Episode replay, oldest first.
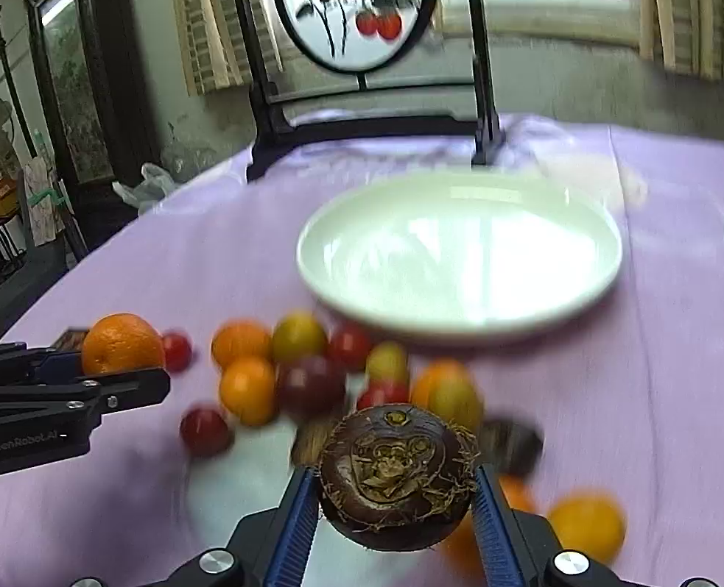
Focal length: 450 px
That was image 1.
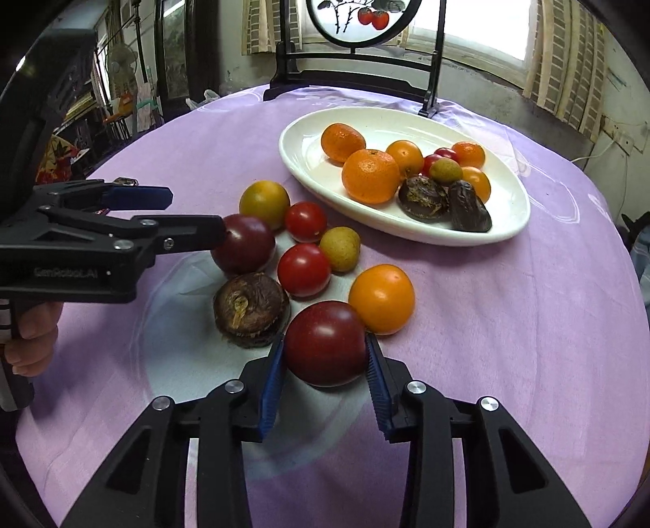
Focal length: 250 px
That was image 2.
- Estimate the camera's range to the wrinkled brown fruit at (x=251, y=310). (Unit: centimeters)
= 11.9
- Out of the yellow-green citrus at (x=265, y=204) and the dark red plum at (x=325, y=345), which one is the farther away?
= yellow-green citrus
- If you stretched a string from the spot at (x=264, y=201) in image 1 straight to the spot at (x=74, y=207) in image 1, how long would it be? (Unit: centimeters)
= 170.1
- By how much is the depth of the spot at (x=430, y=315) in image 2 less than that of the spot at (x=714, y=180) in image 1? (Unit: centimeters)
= 26.3
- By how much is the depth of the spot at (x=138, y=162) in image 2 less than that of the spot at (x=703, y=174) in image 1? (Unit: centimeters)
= 14.2
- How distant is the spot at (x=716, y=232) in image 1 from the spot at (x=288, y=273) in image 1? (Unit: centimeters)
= 39.8
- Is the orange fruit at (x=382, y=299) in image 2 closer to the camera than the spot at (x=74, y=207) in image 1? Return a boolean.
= true
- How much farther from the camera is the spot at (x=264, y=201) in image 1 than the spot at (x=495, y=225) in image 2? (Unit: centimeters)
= 37.5
